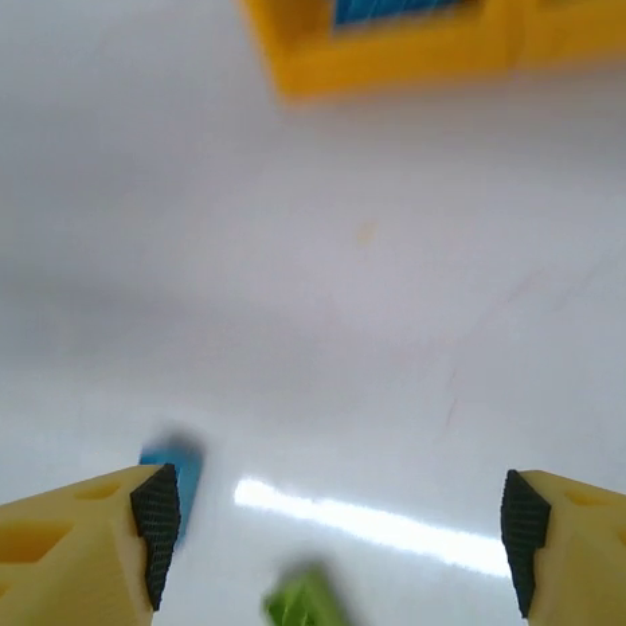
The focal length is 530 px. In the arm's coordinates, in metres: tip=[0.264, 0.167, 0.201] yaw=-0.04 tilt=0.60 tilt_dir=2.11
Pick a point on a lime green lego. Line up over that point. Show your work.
Lime green lego: at (301, 602)
Where the gripper would land: (466, 378)
Error right in the picture ≈ -0.084 m
Error up in the picture ≈ -0.123 m
Picture right, in the arm's axes = (cos(yaw), sin(yaw)) = (cos(-0.04), sin(-0.04)) = (0.999, -0.040)
Picture up, in the arm's axes = (-sin(yaw), cos(yaw)) = (0.040, 0.999)
Move = error right × picture right + error up × picture up = -0.084 × (0.999, -0.040) + (-0.123) × (0.040, 0.999) = (-0.089, -0.120) m
Goal = tip + move = (0.264, 0.167) + (-0.089, -0.120) = (0.175, 0.047) m
Distance to move = √((-0.089)² + (-0.120)²) = 0.149 m
Lined up before moving (within 0.02 m)? 0.149 ≥ 0.02, so no
